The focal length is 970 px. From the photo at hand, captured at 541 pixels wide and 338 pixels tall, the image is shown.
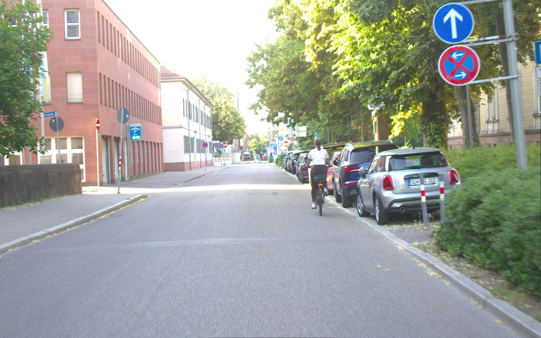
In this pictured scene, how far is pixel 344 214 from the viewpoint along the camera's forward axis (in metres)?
22.9

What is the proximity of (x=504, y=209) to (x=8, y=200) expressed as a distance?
1767 cm

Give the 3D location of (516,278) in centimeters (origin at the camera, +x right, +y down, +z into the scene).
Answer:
(246, 112, 957)

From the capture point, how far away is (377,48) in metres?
35.0

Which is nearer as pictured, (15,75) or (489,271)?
(489,271)

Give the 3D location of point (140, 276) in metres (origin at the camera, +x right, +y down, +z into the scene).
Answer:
(-1.58, 1.35, 11.89)

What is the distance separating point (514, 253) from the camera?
1028 cm

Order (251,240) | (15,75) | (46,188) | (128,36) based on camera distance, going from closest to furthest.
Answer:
1. (251,240)
2. (15,75)
3. (46,188)
4. (128,36)

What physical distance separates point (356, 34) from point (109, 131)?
42.4 feet

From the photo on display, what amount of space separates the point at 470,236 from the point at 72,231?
10874mm

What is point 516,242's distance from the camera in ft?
32.4

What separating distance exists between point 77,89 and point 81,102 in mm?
651

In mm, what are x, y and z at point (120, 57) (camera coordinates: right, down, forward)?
(-7928, -5733, 51570)

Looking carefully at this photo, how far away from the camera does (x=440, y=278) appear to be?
37.5ft

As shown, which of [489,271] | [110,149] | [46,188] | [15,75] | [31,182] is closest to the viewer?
[489,271]

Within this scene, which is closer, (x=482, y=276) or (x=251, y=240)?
(x=482, y=276)

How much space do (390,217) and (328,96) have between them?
3344cm

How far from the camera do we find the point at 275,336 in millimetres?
8112

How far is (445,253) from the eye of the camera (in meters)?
13.3

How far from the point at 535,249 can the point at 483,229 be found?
7.73 ft

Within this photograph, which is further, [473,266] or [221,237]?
[221,237]

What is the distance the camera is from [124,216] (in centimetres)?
2605

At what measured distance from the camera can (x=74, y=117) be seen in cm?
4616
